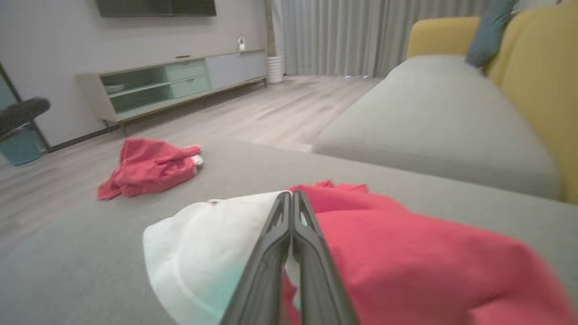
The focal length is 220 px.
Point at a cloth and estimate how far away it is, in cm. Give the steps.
Pixel: (159, 165)
Edge pixels: (145, 138), (151, 192)
Size in the image = √((151 - 145)² + (192 - 138)²) = 54 px
True size ≈ 9.5 cm
Depth = focal length × true size / size in the image = 220 × 9.5 / 54 = 38.7 cm
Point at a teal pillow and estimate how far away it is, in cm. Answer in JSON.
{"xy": [484, 48], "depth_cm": 128.0}
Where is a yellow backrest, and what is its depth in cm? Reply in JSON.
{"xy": [533, 71], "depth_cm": 73.5}
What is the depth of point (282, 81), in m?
3.567
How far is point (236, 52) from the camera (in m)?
2.562
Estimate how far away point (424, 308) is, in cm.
12.8
